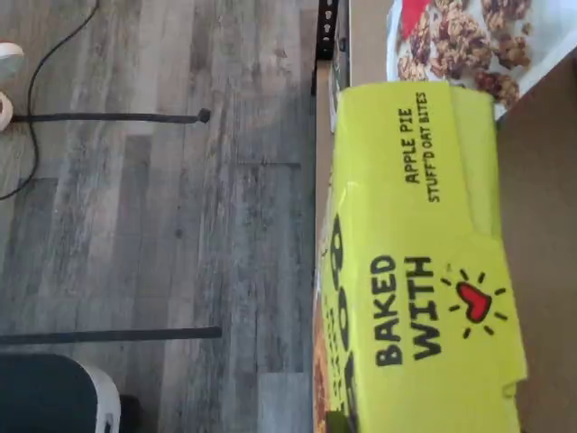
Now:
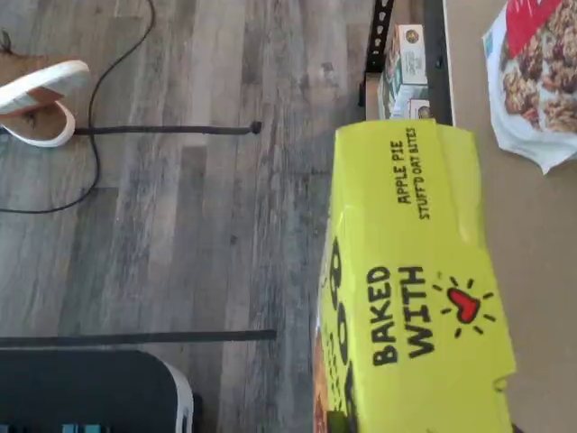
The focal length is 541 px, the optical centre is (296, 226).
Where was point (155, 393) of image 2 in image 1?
[72, 399]
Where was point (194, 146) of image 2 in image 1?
[138, 135]
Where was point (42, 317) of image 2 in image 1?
out of view
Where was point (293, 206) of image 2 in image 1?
[242, 198]
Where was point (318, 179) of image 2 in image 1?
[268, 171]
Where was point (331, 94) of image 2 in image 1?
[283, 82]
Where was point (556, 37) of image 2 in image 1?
[442, 13]
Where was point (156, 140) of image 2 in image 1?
[98, 128]
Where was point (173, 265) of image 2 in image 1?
[114, 260]
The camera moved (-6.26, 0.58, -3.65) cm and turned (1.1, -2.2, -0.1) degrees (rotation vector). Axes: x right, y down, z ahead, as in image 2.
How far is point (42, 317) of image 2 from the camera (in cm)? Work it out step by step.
Match in image 1: out of view, so can't triangulate
Depth ≈ 108.0 cm
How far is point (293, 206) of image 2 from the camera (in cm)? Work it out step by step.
Match in image 1: (242, 198)
Lens distortion: small
Corrected for the turn = (242, 198) rotated by (-1.1, 2.2, 0.1) degrees = (263, 208)
Shift in x = 263 - 293 = -30 px
Pixels from centre = 263 - 296 = -33 px
Depth = (focal length × move right - pixels from centre × move ahead) / shift = (541 × (-6.26) - (-33) × (-3.65)) / (-30) = (-3386.66 - 120.45) / (-30) = -3507.11 / (-30) = 116.9 cm
